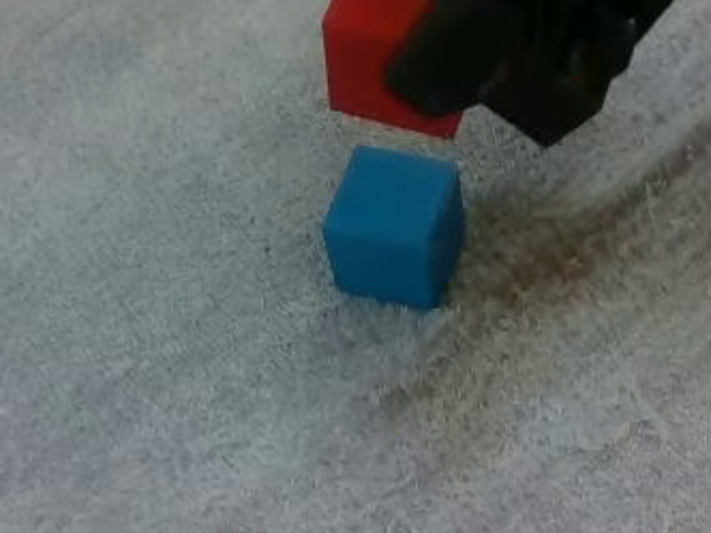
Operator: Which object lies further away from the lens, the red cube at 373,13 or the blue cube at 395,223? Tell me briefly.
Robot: The blue cube, by depth.
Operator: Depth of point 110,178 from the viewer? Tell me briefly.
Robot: I'd say 20.9 inches.
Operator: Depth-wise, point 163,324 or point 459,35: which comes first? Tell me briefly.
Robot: The nearer one is point 459,35.
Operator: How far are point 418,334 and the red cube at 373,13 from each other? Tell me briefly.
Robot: They're about 5.6 inches apart.
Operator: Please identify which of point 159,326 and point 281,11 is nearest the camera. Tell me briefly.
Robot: Should be point 159,326.
